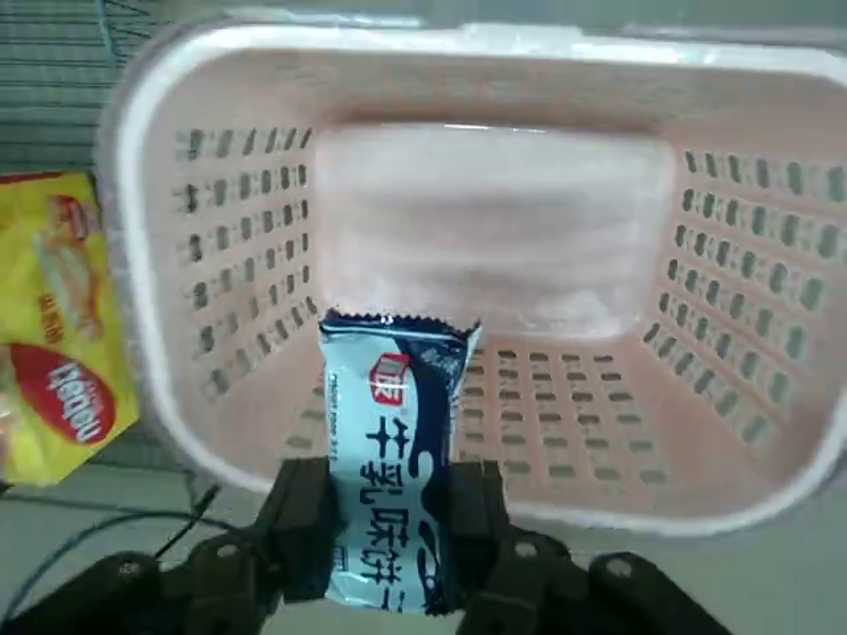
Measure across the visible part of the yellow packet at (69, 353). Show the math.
Real size ≈ 20.8 cm
Edges: (69, 172), (69, 474)
Size in the image = 474 − 172 = 302 px
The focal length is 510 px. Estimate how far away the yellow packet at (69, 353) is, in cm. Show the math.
Depth = focal length × real size / size in the image = 510 × 20.8 / 302 = 35.1 cm
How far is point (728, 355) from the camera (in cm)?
26.3
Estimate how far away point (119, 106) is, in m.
0.18
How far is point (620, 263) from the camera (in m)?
0.35
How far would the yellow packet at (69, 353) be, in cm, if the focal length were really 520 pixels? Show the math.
Depth = focal length × real size / size in the image = 520 × 20.8 / 302 = 35.8 cm
